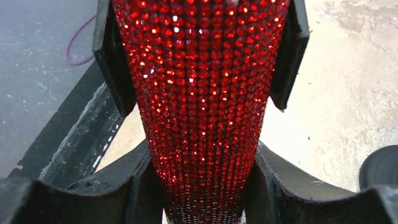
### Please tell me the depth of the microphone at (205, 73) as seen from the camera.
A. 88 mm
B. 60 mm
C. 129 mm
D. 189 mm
B

